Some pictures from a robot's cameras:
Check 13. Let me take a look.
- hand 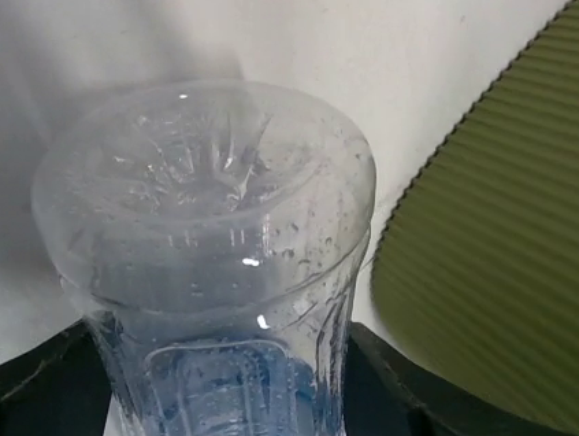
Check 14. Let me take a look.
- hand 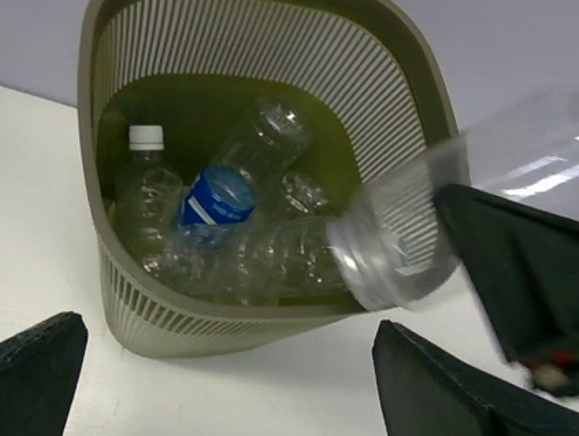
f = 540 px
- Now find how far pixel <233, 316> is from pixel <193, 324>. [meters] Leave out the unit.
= 0.053
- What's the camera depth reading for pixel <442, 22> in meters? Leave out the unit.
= 0.476
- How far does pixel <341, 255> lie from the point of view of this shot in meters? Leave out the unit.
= 0.262
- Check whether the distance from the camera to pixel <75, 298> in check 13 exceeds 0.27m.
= no
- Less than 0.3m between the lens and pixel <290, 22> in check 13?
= yes
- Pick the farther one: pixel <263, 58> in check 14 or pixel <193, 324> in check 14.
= pixel <263, 58> in check 14
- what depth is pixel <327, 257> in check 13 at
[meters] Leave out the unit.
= 0.181
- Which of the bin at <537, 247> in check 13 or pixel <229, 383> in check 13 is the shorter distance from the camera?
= pixel <229, 383> in check 13
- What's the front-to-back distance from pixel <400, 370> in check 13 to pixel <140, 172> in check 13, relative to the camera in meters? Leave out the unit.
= 0.035
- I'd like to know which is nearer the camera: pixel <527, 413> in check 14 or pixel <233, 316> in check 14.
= pixel <527, 413> in check 14
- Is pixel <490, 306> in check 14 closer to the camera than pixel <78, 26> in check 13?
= no
